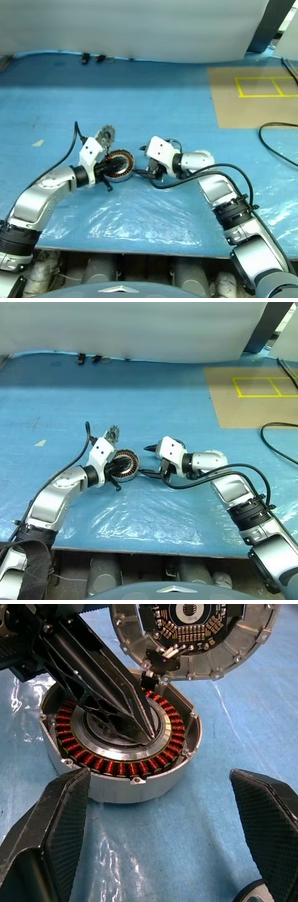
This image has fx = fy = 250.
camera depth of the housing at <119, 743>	12.9 centimetres
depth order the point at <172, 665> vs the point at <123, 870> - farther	the point at <172, 665>
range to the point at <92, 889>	10.8 centimetres
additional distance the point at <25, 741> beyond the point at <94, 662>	3.8 centimetres
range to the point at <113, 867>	11.6 centimetres
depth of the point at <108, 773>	12.0 centimetres
